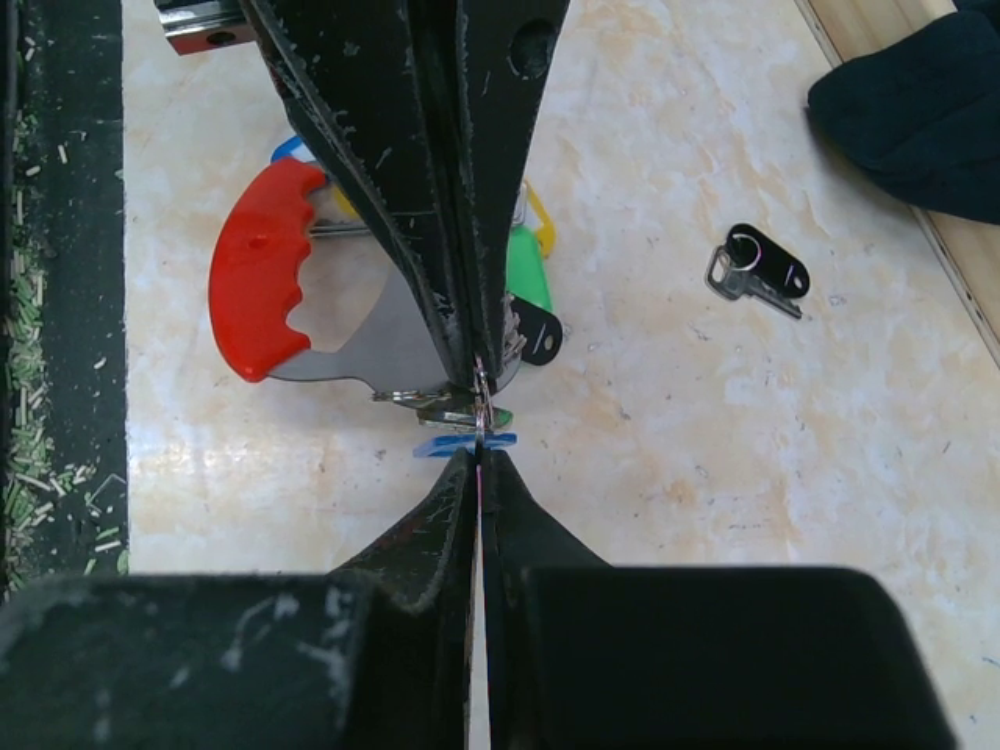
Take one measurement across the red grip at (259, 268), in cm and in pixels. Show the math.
Physical size ≈ 2.6 cm
Opposite edges: (210, 263), (298, 272)
Apparent size = sqrt((298 - 210)^2 + (272 - 263)^2) = 88 px
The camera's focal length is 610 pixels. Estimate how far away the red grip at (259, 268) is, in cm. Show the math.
Distance from the camera = focal length * physical size / apparent size = 610 * 2.6 / 88 = 18.0 cm
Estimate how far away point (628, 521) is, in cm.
24.9
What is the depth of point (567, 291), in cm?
26.1
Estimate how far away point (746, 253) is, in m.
0.282
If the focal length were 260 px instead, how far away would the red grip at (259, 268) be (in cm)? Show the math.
Distance from the camera = focal length * physical size / apparent size = 260 * 2.6 / 88 = 7.7 cm
